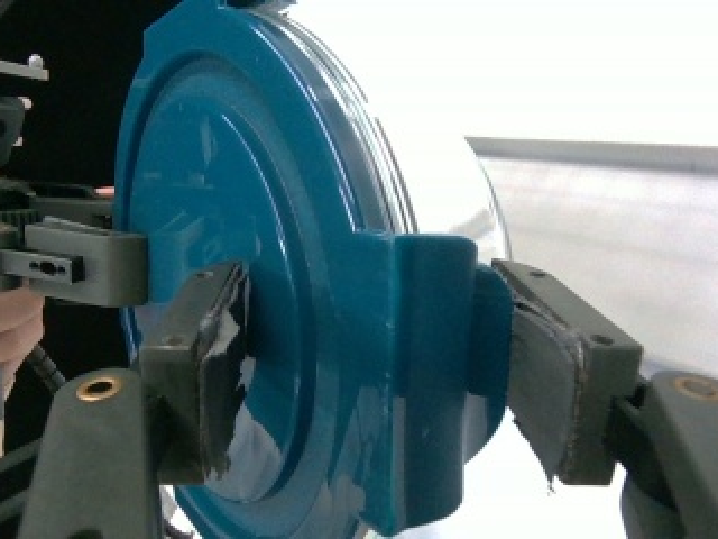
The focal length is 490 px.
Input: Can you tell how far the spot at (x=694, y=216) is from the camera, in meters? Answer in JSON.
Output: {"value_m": 0.314}
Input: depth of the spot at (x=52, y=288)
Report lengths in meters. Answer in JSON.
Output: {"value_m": 0.155}
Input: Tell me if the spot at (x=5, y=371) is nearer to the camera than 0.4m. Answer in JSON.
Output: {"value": true}
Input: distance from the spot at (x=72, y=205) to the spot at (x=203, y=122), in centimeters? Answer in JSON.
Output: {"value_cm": 12.9}
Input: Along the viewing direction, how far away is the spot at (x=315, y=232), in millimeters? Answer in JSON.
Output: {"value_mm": 81}
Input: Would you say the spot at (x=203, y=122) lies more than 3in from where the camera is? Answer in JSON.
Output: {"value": true}
